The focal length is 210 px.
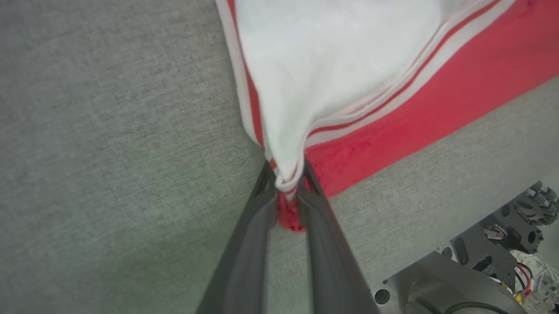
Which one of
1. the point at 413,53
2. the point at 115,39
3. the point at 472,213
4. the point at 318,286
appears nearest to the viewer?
the point at 318,286

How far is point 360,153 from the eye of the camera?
109 mm

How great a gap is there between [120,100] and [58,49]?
3.0 cm

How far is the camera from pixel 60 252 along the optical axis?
0.09 m

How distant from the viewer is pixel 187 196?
0.310 feet

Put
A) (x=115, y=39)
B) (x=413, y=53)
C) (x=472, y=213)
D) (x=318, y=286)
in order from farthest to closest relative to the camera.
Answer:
1. (x=472, y=213)
2. (x=413, y=53)
3. (x=115, y=39)
4. (x=318, y=286)

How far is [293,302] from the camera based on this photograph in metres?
0.12

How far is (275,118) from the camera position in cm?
9.2

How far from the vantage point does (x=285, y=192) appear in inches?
3.47

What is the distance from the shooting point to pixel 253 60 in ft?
0.29

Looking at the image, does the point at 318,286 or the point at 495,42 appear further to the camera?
the point at 495,42

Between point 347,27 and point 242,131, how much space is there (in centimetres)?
6.8

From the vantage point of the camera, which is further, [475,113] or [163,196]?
[475,113]

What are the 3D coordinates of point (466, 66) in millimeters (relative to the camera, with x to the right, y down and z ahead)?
(105, -47, 115)

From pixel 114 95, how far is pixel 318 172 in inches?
3.71

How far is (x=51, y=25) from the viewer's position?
0.08 m

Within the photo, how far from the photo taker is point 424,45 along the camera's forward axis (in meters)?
0.10

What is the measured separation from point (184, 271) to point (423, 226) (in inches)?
5.48

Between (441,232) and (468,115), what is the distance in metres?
0.08

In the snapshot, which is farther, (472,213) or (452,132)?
(472,213)

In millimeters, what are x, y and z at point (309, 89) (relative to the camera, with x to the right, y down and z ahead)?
(14, -27, 94)

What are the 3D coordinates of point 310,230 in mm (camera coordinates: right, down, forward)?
(10, 26, 69)

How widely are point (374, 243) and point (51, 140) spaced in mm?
164
